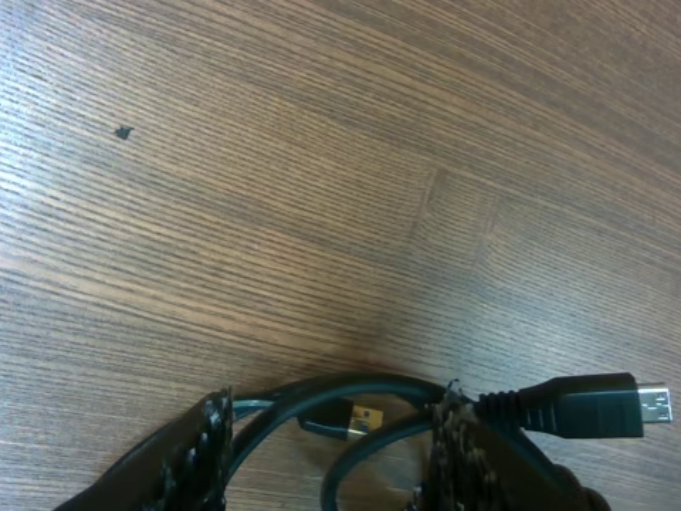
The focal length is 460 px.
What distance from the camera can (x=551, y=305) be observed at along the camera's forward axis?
0.235 meters

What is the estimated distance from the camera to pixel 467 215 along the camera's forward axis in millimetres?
216

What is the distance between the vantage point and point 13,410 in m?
0.166

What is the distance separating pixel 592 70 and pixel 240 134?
0.180 metres

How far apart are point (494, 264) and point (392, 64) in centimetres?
10.4

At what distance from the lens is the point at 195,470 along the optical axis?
7.2 cm

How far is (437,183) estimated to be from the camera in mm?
210

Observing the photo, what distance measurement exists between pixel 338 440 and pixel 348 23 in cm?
18.0

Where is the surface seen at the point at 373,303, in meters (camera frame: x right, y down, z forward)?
(0.015, 0.021, 0.205)

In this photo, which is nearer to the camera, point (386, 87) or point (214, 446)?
point (214, 446)

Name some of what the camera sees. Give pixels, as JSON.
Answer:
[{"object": "small plug", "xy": [595, 406]}]

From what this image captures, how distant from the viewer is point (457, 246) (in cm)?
21.6

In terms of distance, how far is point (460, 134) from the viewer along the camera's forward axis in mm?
211

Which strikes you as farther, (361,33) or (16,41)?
(361,33)

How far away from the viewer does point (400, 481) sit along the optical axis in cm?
21.6

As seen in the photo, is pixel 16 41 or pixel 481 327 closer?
pixel 16 41

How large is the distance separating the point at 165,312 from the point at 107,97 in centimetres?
8.3

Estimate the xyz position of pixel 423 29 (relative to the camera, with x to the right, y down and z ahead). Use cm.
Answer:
(3.7, -10.0, 20.2)
